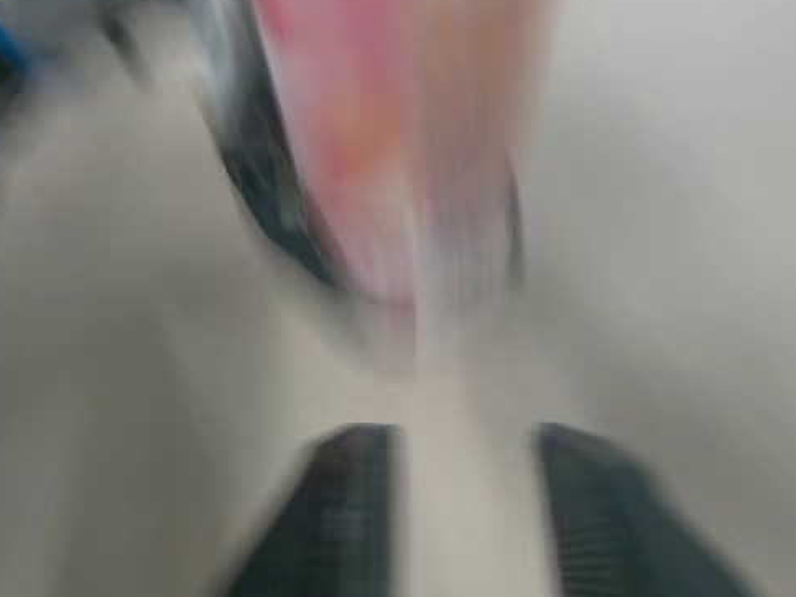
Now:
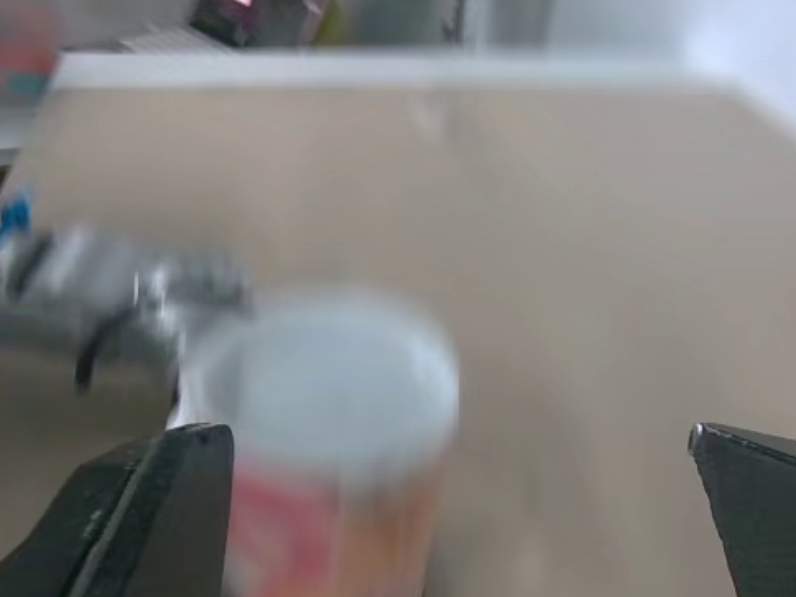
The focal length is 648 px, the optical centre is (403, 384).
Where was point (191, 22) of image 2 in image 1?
out of view
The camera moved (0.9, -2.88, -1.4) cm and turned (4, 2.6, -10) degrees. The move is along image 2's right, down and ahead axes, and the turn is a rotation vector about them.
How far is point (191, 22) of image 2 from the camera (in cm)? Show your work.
Match in image 1: out of view, so can't triangulate
Depth by eye: about 92.1 cm
